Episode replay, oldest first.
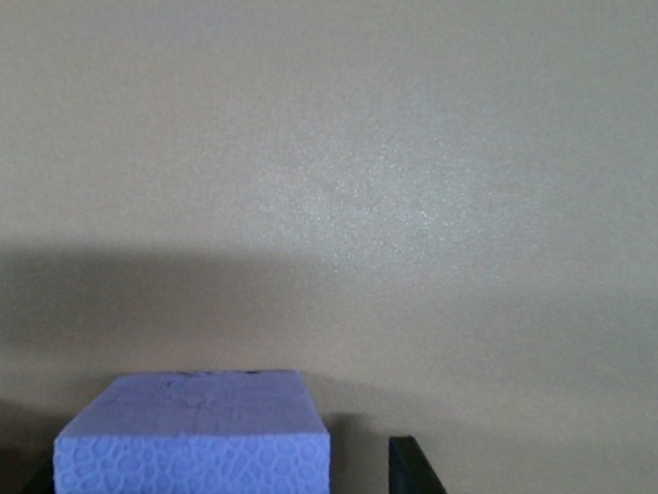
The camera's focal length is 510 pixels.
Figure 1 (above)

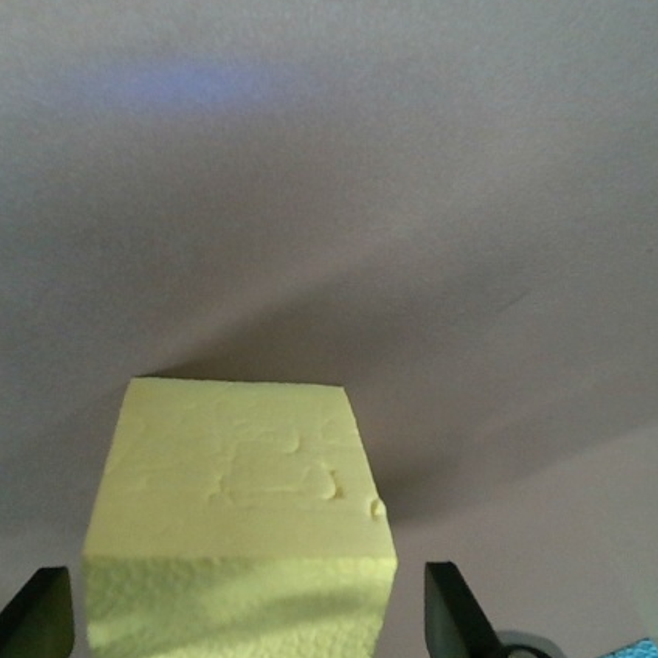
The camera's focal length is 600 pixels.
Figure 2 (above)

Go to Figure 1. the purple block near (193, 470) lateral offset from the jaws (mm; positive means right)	-7
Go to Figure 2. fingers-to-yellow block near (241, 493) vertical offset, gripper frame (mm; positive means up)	35
